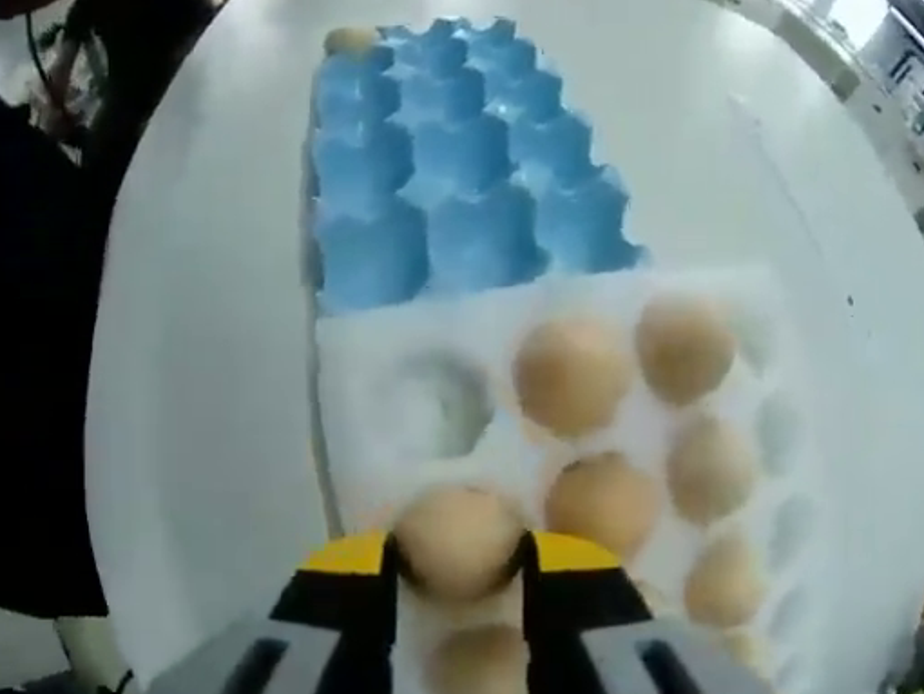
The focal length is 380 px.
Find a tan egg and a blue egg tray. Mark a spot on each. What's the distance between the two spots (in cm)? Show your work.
Tan egg: at (573, 372), depth ≈ 12.4 cm
Blue egg tray: at (457, 182), depth ≈ 16.5 cm
Offset across the image ≈ 9.5 cm
Depth offset = 16.5 - 12.4 = 4.1 cm
Straight-line distance = √(offset across the image² + depth offset²) = √(9.5² + 4.1²) = 10.3 cm
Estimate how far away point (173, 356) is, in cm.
16.4
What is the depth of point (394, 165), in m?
0.164
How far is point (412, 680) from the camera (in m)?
0.103
